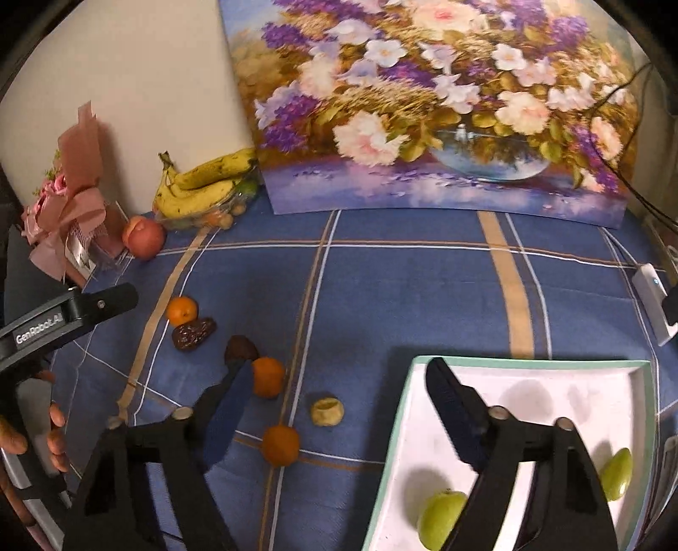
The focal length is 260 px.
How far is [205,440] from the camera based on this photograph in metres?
0.061

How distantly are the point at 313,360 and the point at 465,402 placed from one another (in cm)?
17.1

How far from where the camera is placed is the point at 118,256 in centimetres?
41.8

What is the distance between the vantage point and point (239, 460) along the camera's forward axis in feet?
0.612

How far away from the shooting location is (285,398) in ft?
0.709

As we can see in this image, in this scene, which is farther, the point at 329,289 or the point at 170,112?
the point at 170,112

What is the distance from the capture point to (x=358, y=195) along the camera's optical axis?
1.077 ft

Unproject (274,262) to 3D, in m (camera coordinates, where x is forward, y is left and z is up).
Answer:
(0.311, 0.078, 0.035)

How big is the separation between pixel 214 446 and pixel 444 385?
3.29 inches

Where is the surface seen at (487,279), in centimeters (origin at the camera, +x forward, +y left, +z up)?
(23.8, -15.4, 1.1)

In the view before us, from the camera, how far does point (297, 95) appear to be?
9.64 inches

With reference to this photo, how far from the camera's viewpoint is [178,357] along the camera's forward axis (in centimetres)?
25.9

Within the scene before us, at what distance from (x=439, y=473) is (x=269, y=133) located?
0.406 metres

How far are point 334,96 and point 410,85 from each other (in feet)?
0.290

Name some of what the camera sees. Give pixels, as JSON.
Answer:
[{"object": "white tray", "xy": [593, 393]}]

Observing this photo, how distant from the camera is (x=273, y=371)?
207 mm

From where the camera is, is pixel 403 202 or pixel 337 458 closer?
pixel 337 458

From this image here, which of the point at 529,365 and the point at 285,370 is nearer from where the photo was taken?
the point at 529,365
